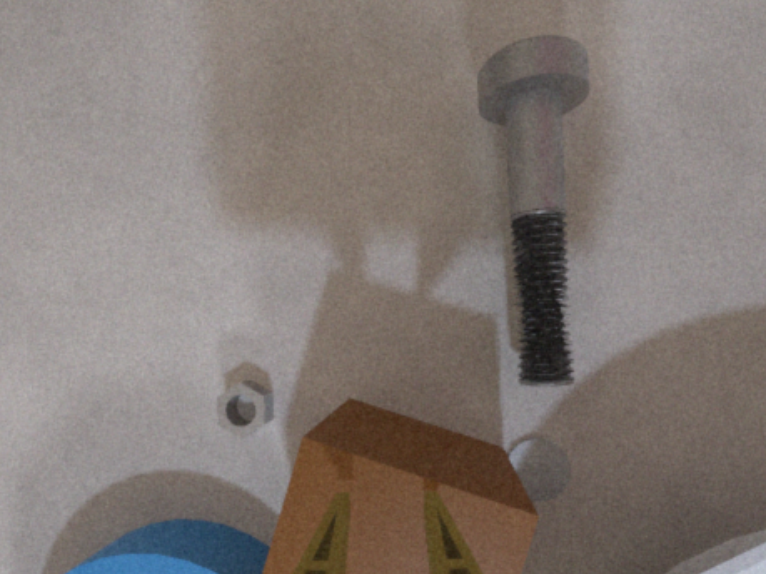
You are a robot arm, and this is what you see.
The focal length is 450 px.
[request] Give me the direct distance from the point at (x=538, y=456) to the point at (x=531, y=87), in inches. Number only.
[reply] 4
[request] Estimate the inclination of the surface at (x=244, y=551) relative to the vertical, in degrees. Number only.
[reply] 0
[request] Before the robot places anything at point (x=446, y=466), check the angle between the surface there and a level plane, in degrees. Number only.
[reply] 90
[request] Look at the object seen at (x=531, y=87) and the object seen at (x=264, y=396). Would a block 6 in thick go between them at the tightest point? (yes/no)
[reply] No.
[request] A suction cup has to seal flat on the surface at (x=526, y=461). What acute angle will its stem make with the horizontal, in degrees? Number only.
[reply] 90
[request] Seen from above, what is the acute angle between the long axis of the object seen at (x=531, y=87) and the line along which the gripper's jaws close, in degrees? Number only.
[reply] 88
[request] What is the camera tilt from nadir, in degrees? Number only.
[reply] 8
